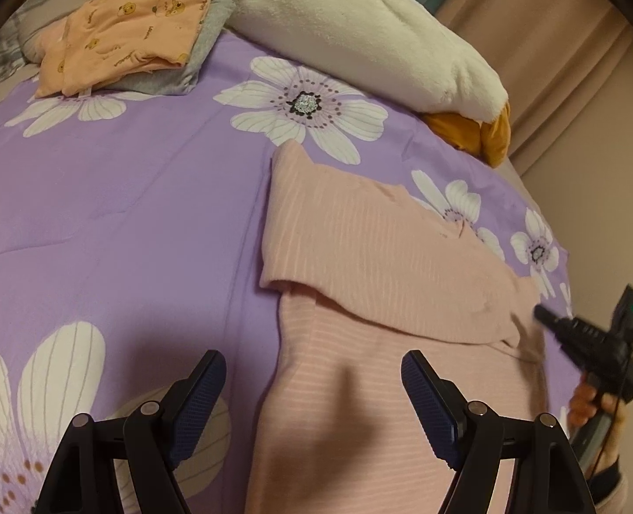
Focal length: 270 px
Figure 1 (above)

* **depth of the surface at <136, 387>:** 4.0in
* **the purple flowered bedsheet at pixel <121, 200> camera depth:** 6.2in
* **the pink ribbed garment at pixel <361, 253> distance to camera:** 8.5in
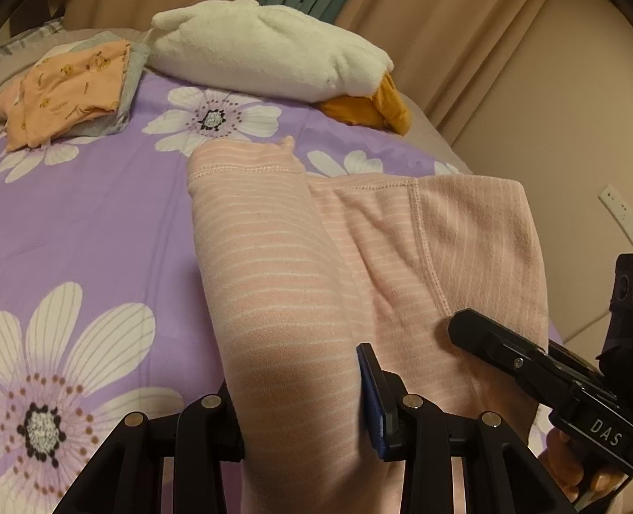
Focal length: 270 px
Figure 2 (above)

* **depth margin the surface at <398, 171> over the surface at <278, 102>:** 3.2in
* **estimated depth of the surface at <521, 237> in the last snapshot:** 4.4in
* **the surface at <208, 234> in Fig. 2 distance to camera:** 3.7in
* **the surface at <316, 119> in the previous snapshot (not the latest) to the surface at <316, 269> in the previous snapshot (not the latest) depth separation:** 6.3in
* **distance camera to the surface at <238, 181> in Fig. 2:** 4.3in
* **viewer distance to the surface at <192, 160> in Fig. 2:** 4.5in
